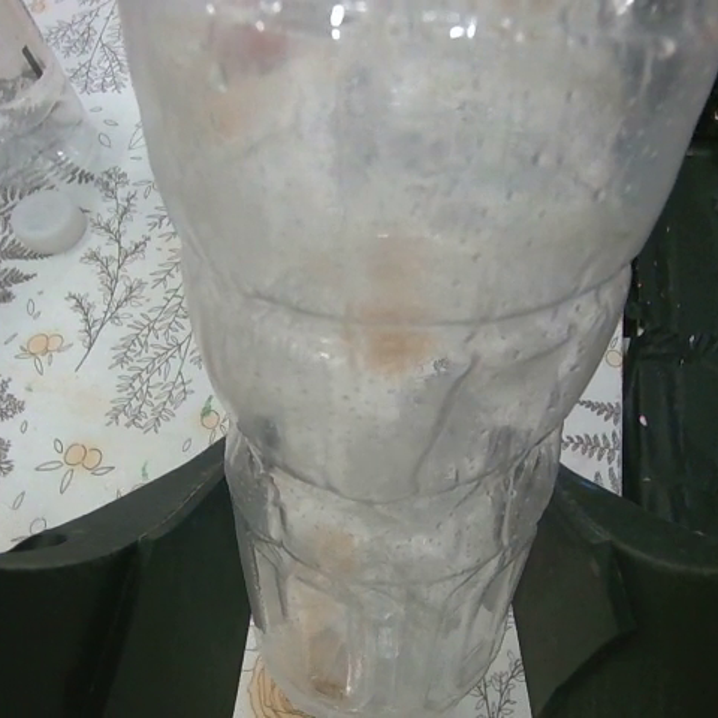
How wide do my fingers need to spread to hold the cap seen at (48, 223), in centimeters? about 3.4 centimeters
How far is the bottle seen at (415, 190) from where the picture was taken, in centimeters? about 5.6 centimeters
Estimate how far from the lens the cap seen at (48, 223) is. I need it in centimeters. about 28.7 centimeters
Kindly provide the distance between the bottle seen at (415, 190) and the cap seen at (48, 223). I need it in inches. about 11.5 inches
